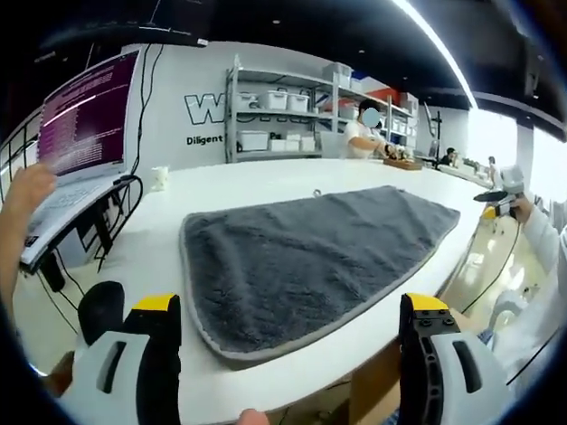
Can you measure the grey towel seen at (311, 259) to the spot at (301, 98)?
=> Roughly 100.7 inches.
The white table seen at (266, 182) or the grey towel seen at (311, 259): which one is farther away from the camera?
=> The white table, by depth.
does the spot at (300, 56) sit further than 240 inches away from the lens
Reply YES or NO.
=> NO.
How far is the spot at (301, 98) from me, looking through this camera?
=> 88.3 inches, roughly.
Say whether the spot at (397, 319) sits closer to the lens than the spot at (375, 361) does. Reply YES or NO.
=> NO.
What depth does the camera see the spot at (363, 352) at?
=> 5.0 inches or so.
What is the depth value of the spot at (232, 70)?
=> Approximately 81.1 inches.
